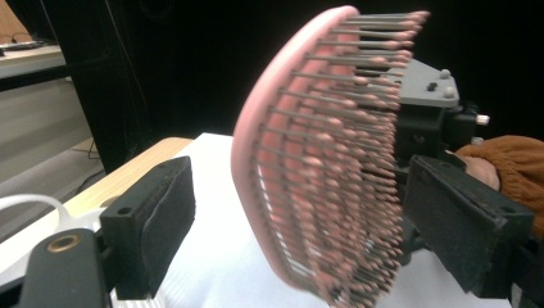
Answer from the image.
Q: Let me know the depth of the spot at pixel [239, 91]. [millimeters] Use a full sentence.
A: Seen from the camera, the spot at pixel [239, 91] lies at a depth of 1371mm.
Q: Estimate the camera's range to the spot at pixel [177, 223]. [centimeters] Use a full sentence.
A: The spot at pixel [177, 223] lies at roughly 8.5cm from the camera.
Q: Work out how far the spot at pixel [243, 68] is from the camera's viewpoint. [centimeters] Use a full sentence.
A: The distance between the lens and the spot at pixel [243, 68] is 131.0cm.
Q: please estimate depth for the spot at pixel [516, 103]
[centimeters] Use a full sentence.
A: Seen from the camera, the spot at pixel [516, 103] lies at a depth of 100.2cm.
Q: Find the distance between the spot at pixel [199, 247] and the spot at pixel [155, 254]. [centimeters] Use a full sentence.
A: The straight-line distance between the spot at pixel [199, 247] and the spot at pixel [155, 254] is 28.4cm.
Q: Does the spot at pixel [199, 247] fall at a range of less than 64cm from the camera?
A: Yep
